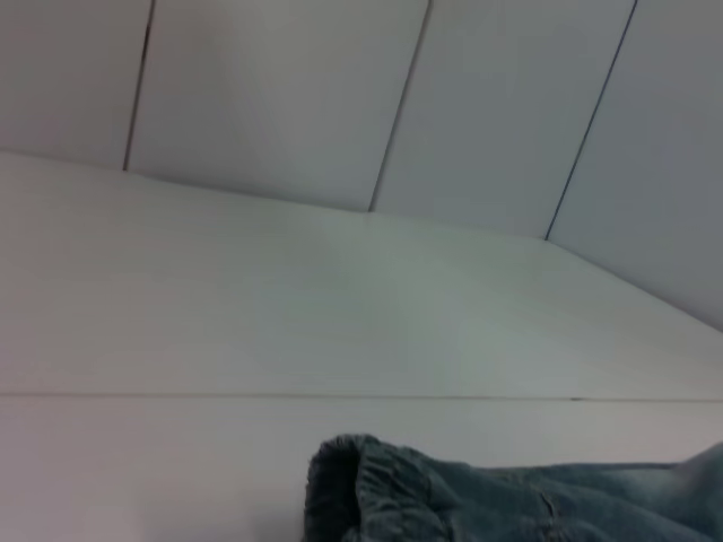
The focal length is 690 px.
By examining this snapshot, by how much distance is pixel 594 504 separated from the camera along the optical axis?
41.2cm

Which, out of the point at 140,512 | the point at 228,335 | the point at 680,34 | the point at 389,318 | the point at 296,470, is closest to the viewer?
the point at 140,512

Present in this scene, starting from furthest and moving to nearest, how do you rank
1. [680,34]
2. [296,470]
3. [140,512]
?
[680,34] → [296,470] → [140,512]

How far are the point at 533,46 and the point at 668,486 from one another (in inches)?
32.89

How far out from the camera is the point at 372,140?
1.077 meters

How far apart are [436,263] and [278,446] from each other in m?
0.559

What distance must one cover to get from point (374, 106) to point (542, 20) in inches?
12.57

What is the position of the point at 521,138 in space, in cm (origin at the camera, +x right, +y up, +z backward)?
(29.0, 23.6, -119.8)

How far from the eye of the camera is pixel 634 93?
1.193 m

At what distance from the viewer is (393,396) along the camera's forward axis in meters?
0.519

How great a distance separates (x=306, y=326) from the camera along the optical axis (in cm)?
60.1

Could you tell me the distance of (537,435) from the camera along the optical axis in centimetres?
52.5

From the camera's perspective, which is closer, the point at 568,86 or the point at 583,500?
the point at 583,500

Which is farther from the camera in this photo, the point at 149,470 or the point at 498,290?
the point at 498,290

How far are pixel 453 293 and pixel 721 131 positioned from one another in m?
0.559

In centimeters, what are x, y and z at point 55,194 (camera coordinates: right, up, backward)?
(-32.8, 8.8, -76.6)

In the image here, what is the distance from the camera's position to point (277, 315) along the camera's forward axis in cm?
60.9

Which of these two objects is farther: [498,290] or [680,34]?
[680,34]

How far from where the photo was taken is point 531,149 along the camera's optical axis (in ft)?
3.993

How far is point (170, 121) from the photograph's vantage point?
3.080 feet

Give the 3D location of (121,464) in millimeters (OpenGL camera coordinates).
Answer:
(-121, -100, -362)

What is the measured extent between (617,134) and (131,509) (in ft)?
3.645

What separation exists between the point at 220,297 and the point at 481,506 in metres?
0.322
